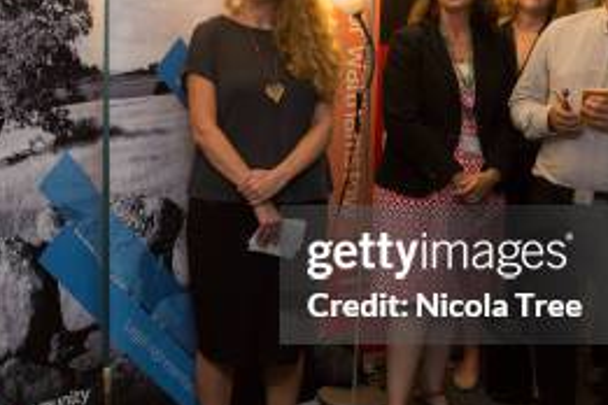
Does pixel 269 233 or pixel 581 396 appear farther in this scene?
pixel 581 396

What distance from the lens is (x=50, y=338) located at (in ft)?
8.85

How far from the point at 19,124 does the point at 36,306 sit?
54cm

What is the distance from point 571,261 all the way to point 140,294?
1.41 meters

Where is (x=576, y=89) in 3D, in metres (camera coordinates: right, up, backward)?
(0.82, 0.35, -2.98)

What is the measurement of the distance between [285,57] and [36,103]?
0.75 m

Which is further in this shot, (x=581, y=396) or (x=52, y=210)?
(x=581, y=396)

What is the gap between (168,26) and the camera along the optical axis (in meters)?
2.87

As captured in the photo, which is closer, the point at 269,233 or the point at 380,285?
the point at 269,233

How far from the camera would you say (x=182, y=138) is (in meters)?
2.97

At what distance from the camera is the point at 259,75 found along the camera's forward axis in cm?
272

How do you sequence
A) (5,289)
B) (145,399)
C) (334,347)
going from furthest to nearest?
(334,347), (145,399), (5,289)

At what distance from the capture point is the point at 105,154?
9.17 ft

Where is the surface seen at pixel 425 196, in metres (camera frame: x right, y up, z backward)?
(0.39, 0.02, -3.16)

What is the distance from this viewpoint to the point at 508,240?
336 centimetres

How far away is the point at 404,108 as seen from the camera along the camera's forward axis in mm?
3131

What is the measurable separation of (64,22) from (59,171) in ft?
1.43

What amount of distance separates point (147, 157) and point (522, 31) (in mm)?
1541

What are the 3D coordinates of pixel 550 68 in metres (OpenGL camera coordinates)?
(0.77, 0.43, -3.06)

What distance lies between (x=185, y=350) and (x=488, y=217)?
1.11 meters

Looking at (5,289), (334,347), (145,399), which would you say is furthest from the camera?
(334,347)

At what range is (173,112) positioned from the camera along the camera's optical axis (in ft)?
9.59

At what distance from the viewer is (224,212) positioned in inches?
109
